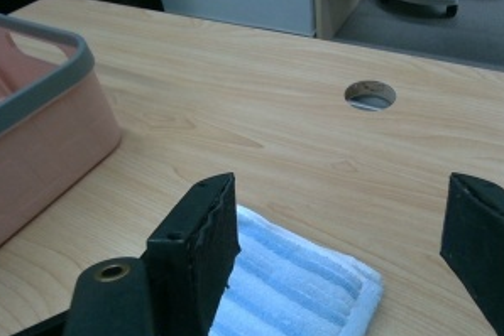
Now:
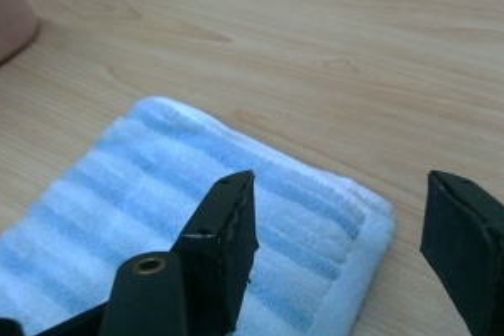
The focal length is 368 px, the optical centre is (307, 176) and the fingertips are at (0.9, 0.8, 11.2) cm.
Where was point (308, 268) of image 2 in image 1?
[326, 319]
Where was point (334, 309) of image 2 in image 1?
out of view
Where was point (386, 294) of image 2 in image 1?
out of view
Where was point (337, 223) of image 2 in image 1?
[344, 288]
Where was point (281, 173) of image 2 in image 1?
[306, 253]
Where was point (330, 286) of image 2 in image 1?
[340, 330]
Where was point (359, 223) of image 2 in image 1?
[358, 288]
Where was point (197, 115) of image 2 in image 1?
[248, 213]
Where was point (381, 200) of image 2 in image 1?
[373, 271]
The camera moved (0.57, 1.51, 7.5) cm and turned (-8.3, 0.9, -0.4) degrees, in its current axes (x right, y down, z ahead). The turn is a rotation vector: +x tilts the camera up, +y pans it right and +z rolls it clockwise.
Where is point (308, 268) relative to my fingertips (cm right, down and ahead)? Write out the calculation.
In image 1: (326, 319)
Lens distortion: small, but the parallax is too slight for a reliable depth
Estimated depth ≈ 12.6 cm
Right of the camera = (x - centre x) · depth / focal length = (308 - 307) · 12.6 / 368 = 0.0 cm
Down from the camera = (y - centre y) · depth / focal length = (268 - 176) · 12.6 / 368 = 3.1 cm
From the fingertips = (right, down, depth) - fingertips = (0.0, 3.1, 12.6) - (0.9, 0.8, 11.2) = (-0.9, 2.3, 1.4) cm
Between the fingers? no
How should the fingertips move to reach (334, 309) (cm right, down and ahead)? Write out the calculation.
In image 1: out of view, so can't triangulate
Estimated depth ≈ 11.8 cm
Right of the camera = (x - centre x) · depth / focal length = (334 - 307) · 11.8 / 368 = 0.9 cm
Down from the camera = (y - centre y) · depth / focal length = (309 - 176) · 11.8 / 368 = 4.3 cm
From the fingertips = (right, down, depth) - fingertips = (0.9, 4.3, 11.8) - (0.9, 0.8, 11.2) = (0.0, 3.5, 0.6) cm
Between the fingers? no
